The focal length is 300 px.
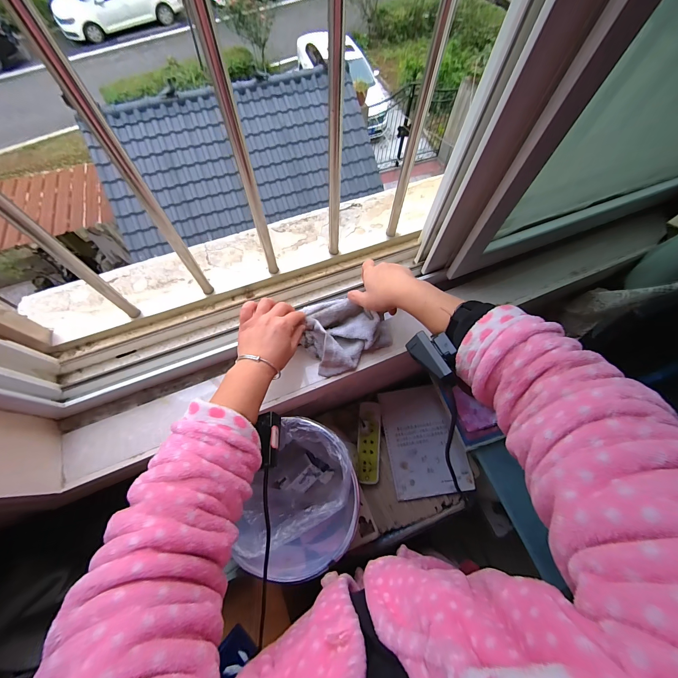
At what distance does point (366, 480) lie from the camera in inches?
28.29

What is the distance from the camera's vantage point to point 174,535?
0.805 ft

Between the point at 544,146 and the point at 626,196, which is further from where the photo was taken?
the point at 626,196

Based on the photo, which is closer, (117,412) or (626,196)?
(117,412)

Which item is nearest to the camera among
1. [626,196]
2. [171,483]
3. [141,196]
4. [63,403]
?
[171,483]

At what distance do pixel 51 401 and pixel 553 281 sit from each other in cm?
88.6

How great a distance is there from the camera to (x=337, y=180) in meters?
0.456

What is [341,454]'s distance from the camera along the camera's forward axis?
1.540 ft

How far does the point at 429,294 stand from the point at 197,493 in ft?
1.078

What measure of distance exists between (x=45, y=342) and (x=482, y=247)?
2.424 feet

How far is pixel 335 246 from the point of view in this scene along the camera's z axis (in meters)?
0.590

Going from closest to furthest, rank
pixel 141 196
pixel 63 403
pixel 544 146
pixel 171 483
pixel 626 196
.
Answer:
pixel 171 483, pixel 544 146, pixel 141 196, pixel 63 403, pixel 626 196

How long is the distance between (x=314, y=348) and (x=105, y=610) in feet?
1.192

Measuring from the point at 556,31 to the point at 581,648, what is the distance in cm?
45.2

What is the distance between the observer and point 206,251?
2.063ft

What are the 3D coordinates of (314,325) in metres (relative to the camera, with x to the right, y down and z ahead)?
(-0.042, -0.024, 0.506)

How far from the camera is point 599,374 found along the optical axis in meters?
0.243

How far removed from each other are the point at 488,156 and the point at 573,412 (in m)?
0.328

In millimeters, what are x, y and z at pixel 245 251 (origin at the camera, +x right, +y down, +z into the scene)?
(-197, -187, 636)

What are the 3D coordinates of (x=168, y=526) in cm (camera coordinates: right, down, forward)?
(-13.7, 15.0, 24.6)

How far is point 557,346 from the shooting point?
10.44 inches

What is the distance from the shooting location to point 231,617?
546 millimetres

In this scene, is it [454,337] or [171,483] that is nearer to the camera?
[171,483]
